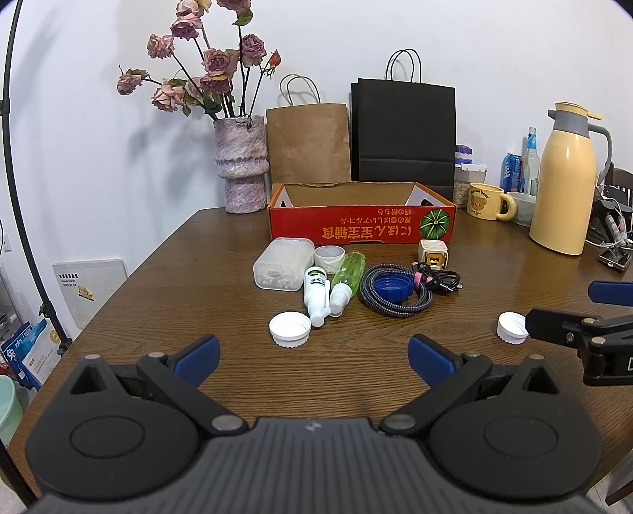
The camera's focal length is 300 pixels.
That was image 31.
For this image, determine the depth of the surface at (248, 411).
0.210 meters

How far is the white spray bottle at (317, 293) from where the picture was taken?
0.320 meters

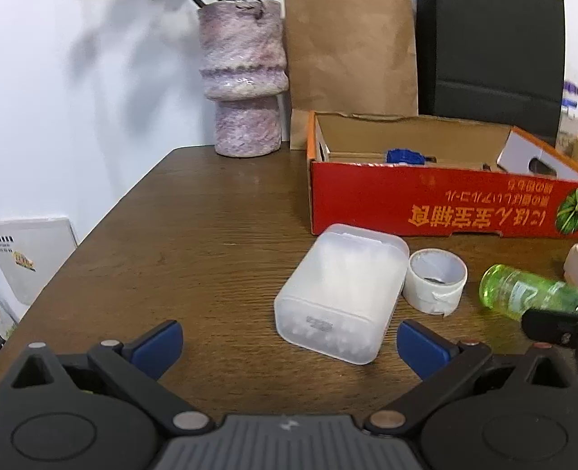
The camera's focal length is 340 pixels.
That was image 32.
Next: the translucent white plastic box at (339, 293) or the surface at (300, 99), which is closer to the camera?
the translucent white plastic box at (339, 293)

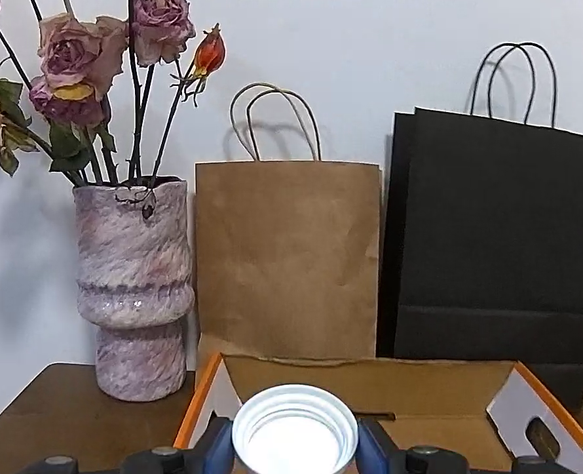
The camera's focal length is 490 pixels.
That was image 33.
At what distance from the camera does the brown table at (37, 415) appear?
0.461 meters

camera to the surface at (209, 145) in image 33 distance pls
0.575 meters

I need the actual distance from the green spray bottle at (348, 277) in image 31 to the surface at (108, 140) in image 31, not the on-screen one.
0.875 meters

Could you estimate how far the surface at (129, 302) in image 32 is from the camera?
0.235 meters

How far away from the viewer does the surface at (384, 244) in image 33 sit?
0.564 meters

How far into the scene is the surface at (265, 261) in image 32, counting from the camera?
0.275 meters

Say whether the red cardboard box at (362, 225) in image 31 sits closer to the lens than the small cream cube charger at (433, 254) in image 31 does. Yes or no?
no

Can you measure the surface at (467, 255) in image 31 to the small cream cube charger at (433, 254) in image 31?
0.102 meters

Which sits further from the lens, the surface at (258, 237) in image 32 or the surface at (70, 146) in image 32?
the surface at (70, 146) in image 32

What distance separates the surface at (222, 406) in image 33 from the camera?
0.441 meters

